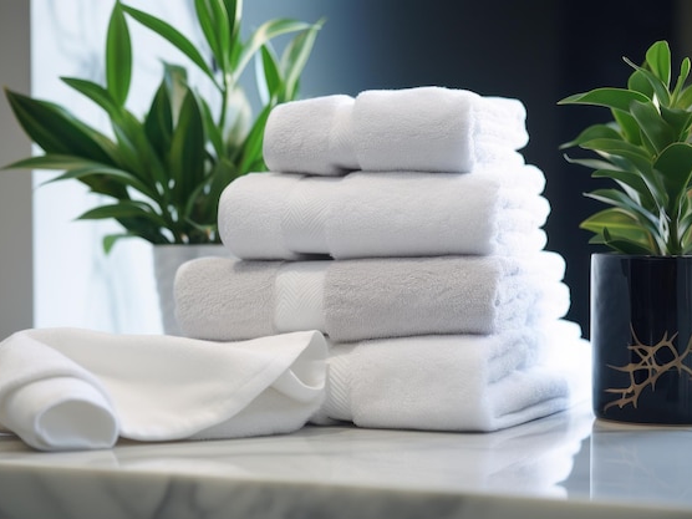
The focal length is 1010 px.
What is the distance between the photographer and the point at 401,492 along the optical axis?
0.62 metres

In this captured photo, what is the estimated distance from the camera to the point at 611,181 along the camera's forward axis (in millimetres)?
1526

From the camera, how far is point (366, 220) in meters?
0.92

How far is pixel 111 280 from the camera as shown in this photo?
1.87 metres

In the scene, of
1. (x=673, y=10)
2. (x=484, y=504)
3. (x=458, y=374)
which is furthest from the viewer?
(x=673, y=10)

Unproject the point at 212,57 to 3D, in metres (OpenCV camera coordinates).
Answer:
(-0.26, -0.39, 1.99)

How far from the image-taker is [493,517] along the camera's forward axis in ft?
1.98

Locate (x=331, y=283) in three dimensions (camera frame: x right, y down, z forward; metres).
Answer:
(-0.01, 0.02, 0.93)

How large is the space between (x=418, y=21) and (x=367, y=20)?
11 centimetres

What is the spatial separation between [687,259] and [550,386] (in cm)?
18

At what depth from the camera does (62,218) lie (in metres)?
1.78

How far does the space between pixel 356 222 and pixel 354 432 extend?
188 millimetres

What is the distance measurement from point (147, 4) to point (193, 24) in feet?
0.42

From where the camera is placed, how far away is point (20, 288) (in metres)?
1.71

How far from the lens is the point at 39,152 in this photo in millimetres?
1747

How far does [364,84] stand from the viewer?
1718 mm

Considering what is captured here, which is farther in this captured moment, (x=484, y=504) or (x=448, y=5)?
(x=448, y=5)

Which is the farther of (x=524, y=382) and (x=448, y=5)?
(x=448, y=5)

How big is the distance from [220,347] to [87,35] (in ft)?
3.74

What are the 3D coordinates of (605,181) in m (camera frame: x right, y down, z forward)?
(0.39, -0.12, 1.53)

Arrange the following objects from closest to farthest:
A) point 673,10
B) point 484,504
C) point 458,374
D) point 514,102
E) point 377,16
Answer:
1. point 484,504
2. point 458,374
3. point 514,102
4. point 673,10
5. point 377,16

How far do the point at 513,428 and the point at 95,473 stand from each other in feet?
1.25

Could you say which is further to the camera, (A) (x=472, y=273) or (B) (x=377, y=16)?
(B) (x=377, y=16)
